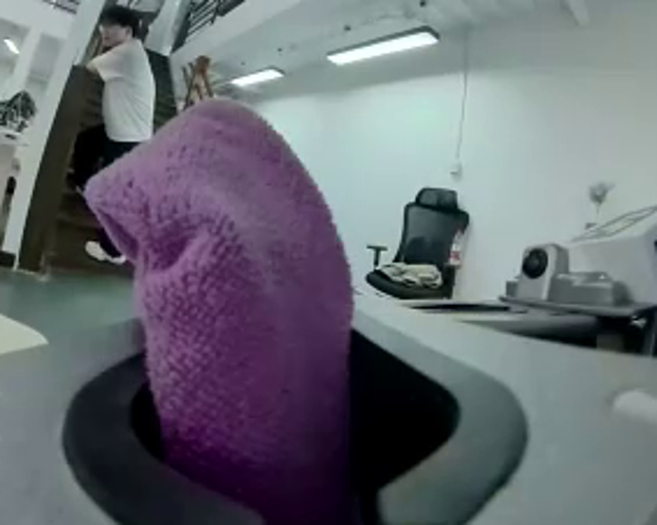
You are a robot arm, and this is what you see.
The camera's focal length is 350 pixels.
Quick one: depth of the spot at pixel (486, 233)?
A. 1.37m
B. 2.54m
B
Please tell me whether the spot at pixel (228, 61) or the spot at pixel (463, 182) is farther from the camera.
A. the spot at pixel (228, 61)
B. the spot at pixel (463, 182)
A
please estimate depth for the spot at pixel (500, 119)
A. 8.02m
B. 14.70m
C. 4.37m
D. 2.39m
D
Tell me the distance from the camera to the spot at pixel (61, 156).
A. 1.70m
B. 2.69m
A
